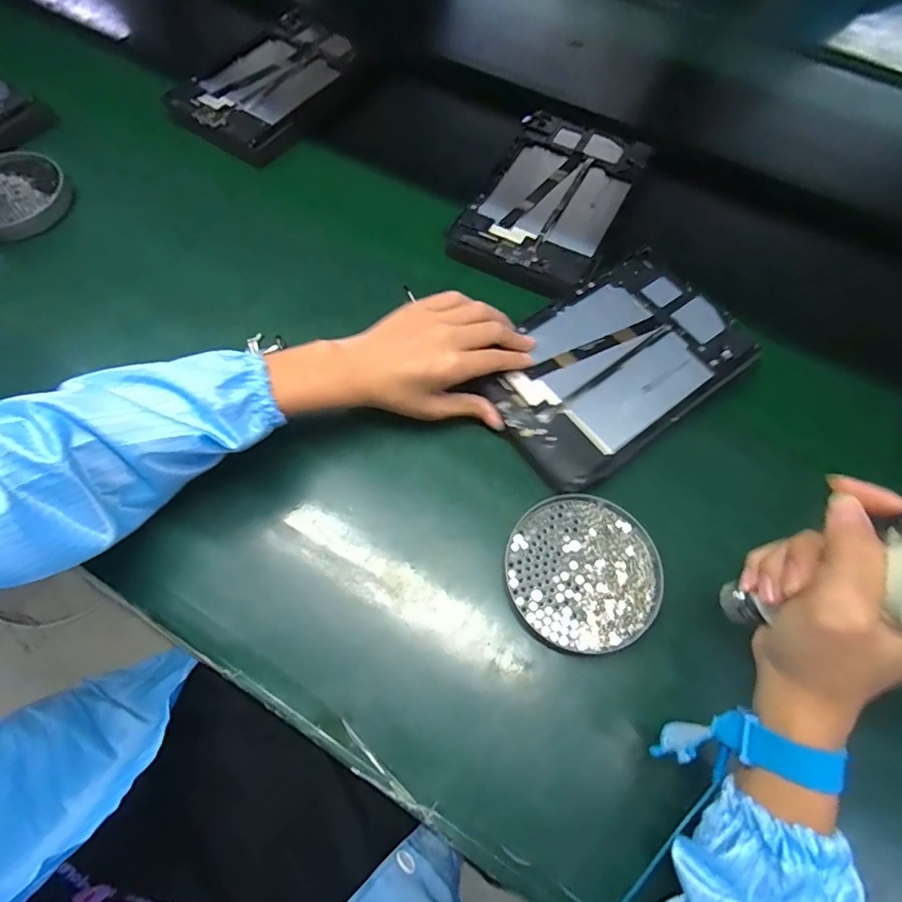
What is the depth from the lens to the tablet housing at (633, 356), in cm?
43.5
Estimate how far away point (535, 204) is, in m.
0.53
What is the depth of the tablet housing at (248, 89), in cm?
62.9
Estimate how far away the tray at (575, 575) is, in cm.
37.0
